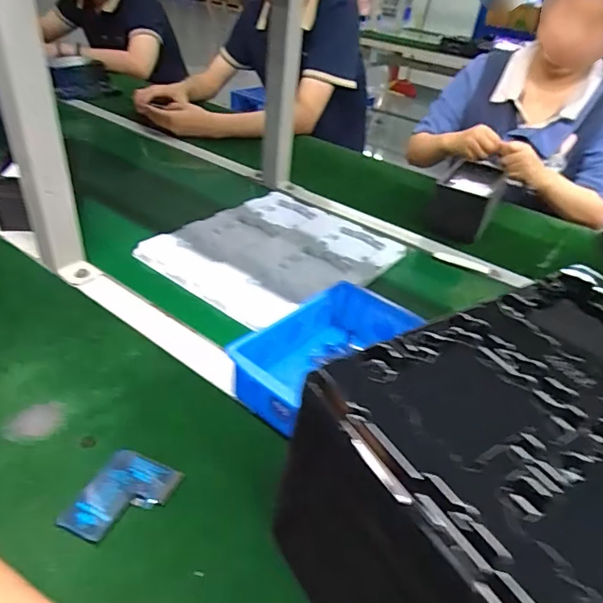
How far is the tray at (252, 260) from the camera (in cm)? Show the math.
Opposite edges: (133, 257), (405, 246)
Physical span ≈ 41.1 cm
Span in the image = sqrt((405 - 133)^2 + (257 - 246)^2) = 272 px
Focal length ≈ 470 px
Distance = focal length * physical span / span in the image = 470 * 41.1 / 272 = 71.0 cm
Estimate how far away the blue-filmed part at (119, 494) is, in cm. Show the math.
Opposite edges: (155, 461), (83, 540)
Physical span ≈ 8.5 cm
Span in the image = sqrt((155 - 83)^2 + (540 - 461)^2) = 107 px
Distance = focal length * physical span / span in the image = 470 * 8.5 / 107 = 37.3 cm
